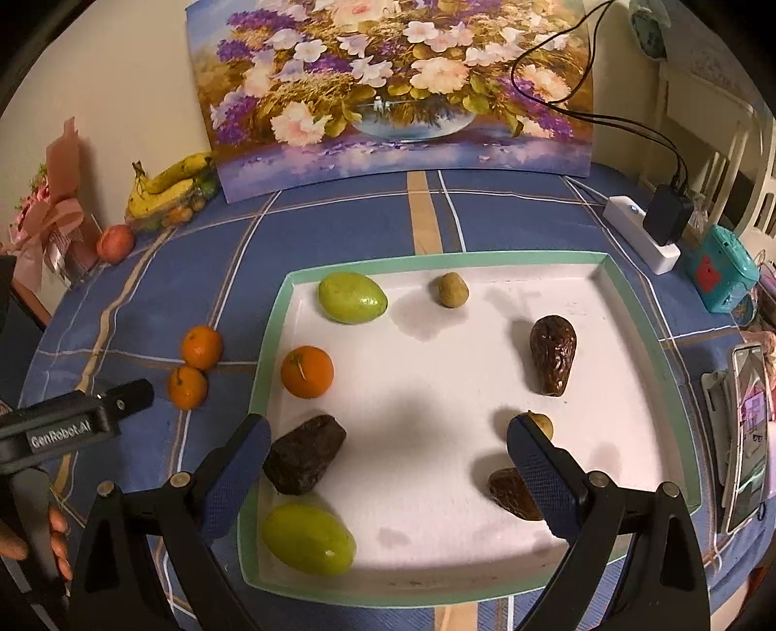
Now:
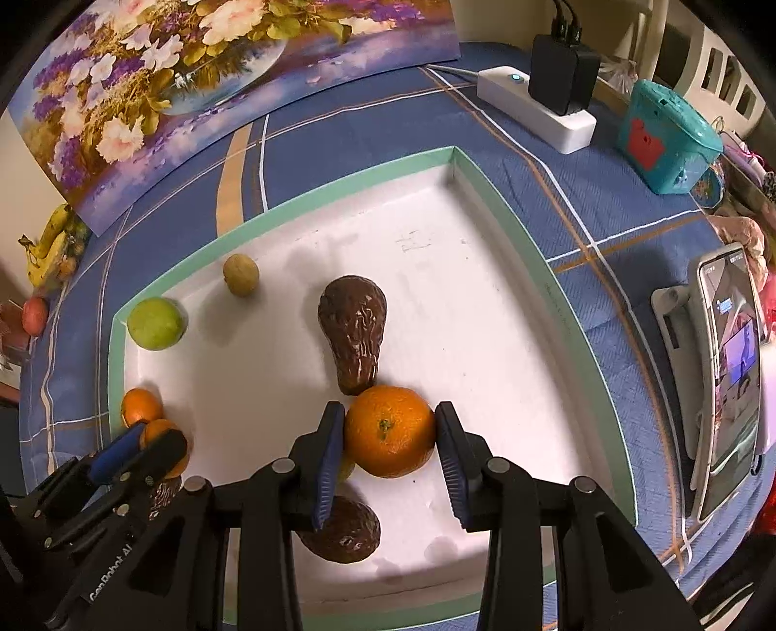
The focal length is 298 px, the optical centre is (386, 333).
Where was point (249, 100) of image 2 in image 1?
[428, 151]
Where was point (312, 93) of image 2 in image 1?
[478, 168]
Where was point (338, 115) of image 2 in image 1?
[508, 197]
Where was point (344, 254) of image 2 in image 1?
[530, 303]
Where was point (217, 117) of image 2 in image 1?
[397, 152]
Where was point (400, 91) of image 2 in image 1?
[550, 194]
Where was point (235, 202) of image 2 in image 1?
[432, 231]
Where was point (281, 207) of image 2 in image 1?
[498, 253]
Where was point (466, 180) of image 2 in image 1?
[608, 278]
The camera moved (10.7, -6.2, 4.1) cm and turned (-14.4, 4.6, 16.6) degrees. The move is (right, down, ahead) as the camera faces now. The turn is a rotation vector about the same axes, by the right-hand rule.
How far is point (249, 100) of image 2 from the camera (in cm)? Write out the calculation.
In image 1: (428, 151)
Lens distortion: too large to triangulate
Depth by eye ≈ 23.9 cm
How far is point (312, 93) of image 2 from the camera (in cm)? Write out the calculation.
In image 1: (478, 168)
Lens distortion: too large to triangulate
Depth by eye ≈ 25.6 cm
